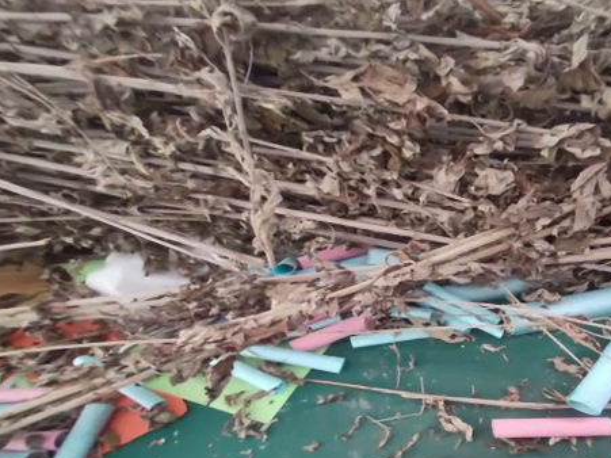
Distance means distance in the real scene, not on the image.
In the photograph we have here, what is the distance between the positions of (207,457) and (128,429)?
0.063 m

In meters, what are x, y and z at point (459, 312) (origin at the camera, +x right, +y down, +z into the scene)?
(0.109, 0.076, 0.292)

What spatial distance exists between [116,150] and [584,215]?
30.9 centimetres

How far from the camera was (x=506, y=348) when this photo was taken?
10.62 inches

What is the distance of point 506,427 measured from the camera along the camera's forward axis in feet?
0.693

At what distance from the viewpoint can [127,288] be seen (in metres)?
0.396

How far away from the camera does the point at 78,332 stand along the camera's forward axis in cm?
38.2

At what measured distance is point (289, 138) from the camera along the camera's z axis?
36.6cm

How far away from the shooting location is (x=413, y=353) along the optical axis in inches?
11.48

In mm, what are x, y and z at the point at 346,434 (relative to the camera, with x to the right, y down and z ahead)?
(20, 169, 246)

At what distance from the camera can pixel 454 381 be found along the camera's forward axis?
25.8 cm

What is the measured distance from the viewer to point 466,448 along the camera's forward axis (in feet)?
0.697

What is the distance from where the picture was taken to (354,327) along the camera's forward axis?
0.312m

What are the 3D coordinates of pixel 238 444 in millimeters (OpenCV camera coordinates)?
(-46, 178, 262)
